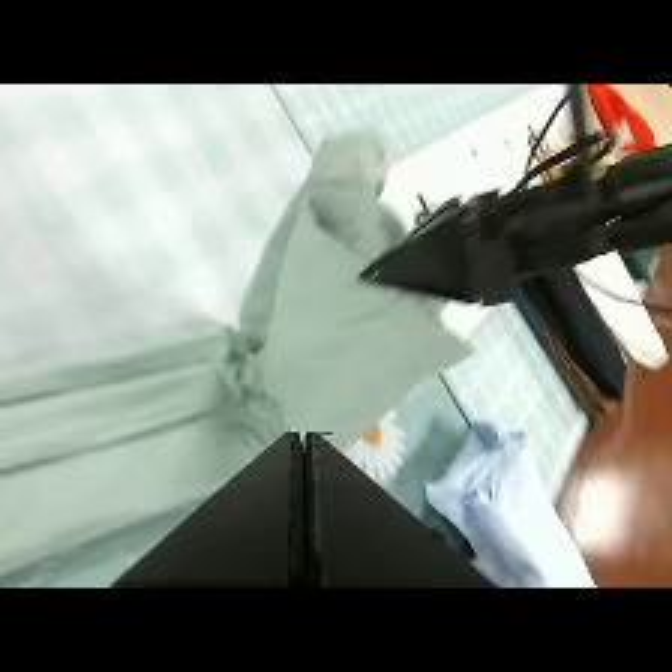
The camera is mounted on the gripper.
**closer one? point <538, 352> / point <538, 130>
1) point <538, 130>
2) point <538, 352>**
2) point <538, 352>

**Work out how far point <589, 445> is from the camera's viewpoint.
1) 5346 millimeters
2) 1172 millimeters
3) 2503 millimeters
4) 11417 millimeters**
2) 1172 millimeters

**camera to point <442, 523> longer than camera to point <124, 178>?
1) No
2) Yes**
2) Yes

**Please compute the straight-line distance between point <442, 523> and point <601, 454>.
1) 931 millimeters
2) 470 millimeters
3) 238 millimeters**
2) 470 millimeters

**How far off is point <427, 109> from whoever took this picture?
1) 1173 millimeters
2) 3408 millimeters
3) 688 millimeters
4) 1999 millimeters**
1) 1173 millimeters

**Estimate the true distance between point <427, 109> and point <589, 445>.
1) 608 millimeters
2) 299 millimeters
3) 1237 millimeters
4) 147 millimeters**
1) 608 millimeters

